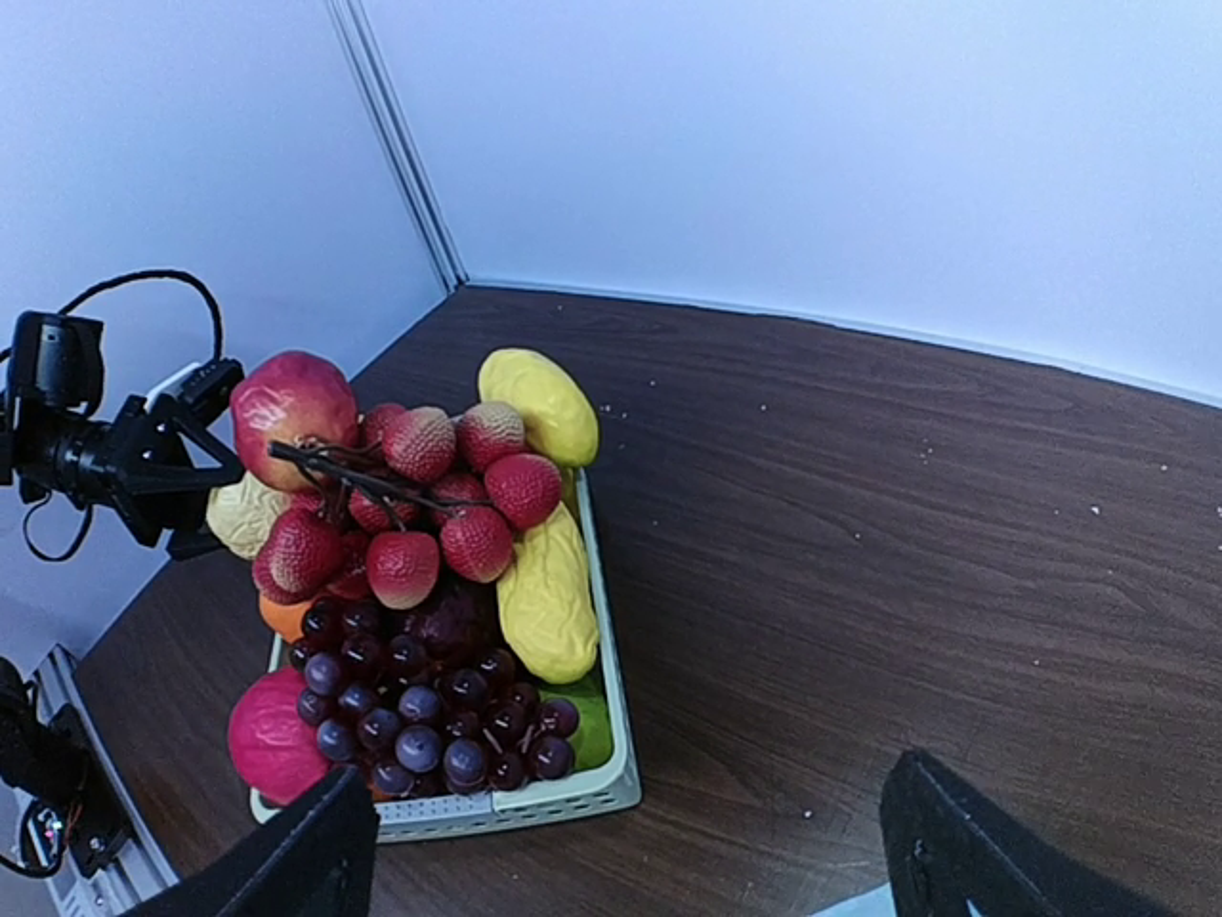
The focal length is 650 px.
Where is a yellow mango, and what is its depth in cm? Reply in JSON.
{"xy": [548, 621], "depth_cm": 30.2}
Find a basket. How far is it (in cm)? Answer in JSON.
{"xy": [464, 816], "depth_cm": 25.7}
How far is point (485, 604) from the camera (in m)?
0.32
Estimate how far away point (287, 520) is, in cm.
27.7
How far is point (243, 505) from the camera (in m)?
0.35
